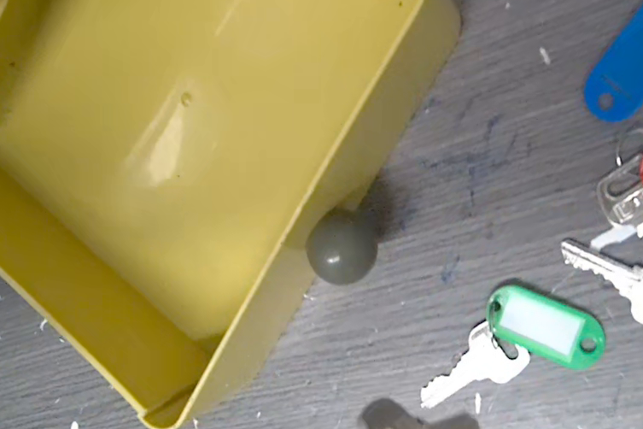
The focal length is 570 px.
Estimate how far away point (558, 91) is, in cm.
22.6
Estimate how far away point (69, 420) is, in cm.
33.2
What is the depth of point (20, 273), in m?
0.26
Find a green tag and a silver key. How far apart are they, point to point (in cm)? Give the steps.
Green tag: at (529, 319), depth ≈ 23.6 cm
Silver key: at (484, 365), depth ≈ 24.7 cm
Difference in the image plane ≈ 2.6 cm
Depth difference = 24.7 - 23.6 = 1.1 cm
Total distance = √(difference in the image plane² + depth difference²) = √(2.6² + 1.1²) = 2.8 cm
